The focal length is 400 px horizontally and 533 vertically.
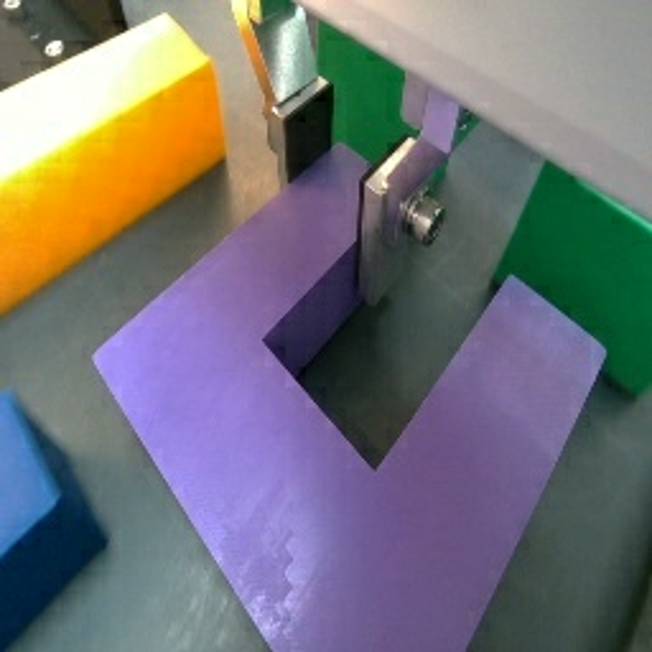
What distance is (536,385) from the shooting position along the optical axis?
0.373 feet

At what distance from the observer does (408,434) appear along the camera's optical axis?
0.351 ft

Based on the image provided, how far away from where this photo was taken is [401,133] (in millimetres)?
163

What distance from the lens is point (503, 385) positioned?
4.48 inches

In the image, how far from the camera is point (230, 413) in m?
0.110

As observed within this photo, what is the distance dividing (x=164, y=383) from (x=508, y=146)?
0.608 ft

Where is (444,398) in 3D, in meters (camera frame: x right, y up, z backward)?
(0.035, -0.016, -0.112)

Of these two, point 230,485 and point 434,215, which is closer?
point 230,485

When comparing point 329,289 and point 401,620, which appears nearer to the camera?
point 401,620

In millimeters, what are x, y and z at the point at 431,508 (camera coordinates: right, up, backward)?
(28, -34, -98)

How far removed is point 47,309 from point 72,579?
3.05 inches

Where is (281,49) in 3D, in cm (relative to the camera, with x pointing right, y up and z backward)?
(-1.3, 7.0, -13.3)

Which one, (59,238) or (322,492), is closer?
(322,492)

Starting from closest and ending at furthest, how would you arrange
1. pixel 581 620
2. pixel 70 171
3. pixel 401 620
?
1. pixel 401 620
2. pixel 581 620
3. pixel 70 171

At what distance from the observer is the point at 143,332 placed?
0.401 feet

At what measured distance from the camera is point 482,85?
0.213 ft

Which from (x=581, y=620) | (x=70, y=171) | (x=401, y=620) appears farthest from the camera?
(x=70, y=171)

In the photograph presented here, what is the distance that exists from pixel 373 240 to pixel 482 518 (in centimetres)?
7.0

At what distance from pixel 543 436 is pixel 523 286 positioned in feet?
0.133

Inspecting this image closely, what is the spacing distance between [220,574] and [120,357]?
0.183 feet

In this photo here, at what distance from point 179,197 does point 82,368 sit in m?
0.069

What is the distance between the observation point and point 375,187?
120mm

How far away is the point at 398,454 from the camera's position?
10.5cm
